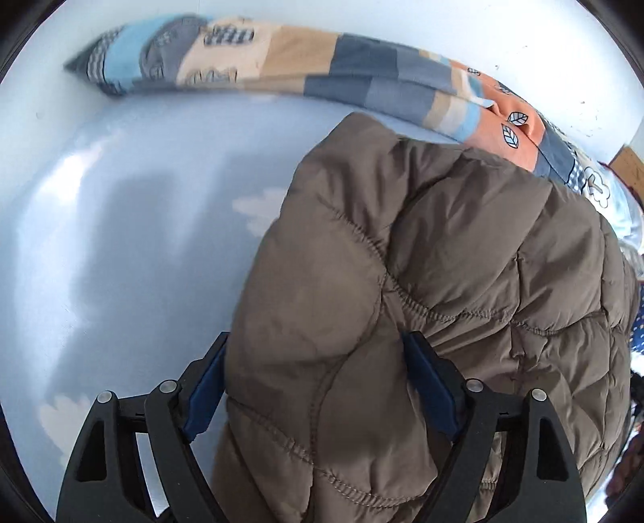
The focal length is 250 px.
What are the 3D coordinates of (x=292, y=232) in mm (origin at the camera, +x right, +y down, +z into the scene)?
(-13, -16, 112)

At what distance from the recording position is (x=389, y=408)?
0.286 ft

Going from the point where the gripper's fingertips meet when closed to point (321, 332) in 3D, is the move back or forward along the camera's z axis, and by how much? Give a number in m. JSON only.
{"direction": "back", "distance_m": 0.029}

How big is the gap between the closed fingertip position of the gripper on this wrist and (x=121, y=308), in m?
0.164

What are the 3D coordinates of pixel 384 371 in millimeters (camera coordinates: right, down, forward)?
(28, 44, 97)

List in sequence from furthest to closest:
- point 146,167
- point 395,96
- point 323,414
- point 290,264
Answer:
point 395,96 > point 146,167 > point 290,264 > point 323,414

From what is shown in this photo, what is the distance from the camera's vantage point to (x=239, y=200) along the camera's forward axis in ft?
0.736

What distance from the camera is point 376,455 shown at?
7.5 cm

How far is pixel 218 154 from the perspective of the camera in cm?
26.0

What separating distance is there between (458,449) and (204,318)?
0.169 meters

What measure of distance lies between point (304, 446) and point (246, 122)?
37.7 centimetres

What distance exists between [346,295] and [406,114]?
0.404 m

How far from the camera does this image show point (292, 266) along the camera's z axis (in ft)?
0.354

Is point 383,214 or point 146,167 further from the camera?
point 146,167

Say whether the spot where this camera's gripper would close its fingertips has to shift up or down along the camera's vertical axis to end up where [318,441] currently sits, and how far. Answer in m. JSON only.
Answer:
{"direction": "down", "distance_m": 0.033}

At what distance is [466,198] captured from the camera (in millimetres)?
110

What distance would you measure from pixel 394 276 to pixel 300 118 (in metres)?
0.322

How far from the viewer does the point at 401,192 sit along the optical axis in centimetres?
12.0

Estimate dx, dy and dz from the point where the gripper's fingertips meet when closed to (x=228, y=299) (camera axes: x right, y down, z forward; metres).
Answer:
(-0.067, -0.012, 0.042)

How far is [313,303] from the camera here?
10.4 cm

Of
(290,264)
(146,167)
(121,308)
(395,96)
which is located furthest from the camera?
(395,96)

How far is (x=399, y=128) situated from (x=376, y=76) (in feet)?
0.336

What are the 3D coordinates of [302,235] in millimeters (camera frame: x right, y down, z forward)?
(-8, -15, 111)

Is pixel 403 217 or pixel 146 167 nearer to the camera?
pixel 403 217

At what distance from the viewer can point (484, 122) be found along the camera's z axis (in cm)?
31.8

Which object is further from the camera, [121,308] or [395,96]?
[395,96]
